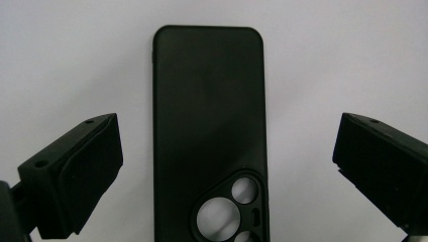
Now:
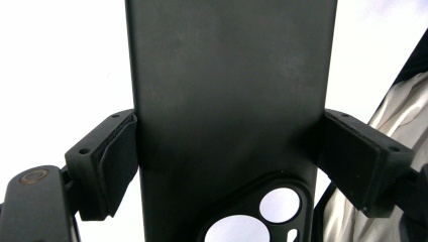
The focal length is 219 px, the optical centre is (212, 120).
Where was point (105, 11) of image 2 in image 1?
out of view
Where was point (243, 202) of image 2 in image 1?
moved
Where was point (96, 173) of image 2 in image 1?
on the gripper
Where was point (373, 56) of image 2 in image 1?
out of view
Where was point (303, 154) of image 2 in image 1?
moved
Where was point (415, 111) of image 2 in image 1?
out of view
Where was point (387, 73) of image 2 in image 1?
out of view
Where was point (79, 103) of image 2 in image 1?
[270, 8]
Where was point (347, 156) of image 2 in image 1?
on the gripper
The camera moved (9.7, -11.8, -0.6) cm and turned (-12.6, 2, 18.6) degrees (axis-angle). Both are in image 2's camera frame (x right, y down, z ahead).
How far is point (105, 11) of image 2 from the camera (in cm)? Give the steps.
In image 1: out of view, so can't triangulate
Depth: about 14.8 cm
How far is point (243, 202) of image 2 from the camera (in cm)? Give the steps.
In image 1: it moved, so can't triangulate
Depth: about 8.1 cm
